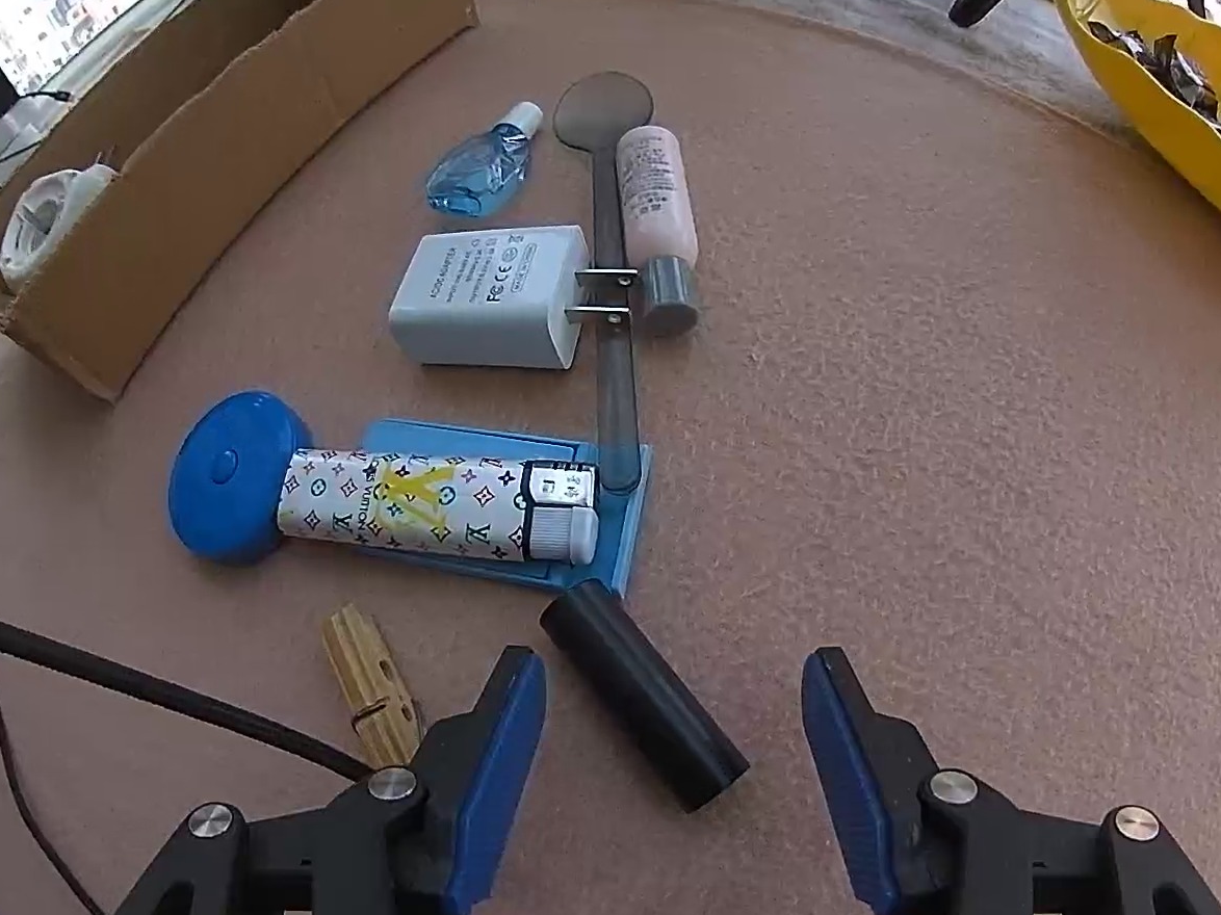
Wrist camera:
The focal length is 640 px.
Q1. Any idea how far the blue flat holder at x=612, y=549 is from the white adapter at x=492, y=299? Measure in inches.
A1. around 2.6 in

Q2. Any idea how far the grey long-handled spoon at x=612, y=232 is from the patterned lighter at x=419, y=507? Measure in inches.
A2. around 3.7 in

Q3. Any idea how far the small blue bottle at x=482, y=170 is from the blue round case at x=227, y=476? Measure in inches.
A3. around 4.8 in

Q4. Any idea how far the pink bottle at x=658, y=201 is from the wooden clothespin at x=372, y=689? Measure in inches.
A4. around 5.6 in

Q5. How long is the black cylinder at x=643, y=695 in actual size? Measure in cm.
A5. around 5.1 cm

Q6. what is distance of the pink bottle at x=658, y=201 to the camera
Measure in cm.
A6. around 16.4 cm

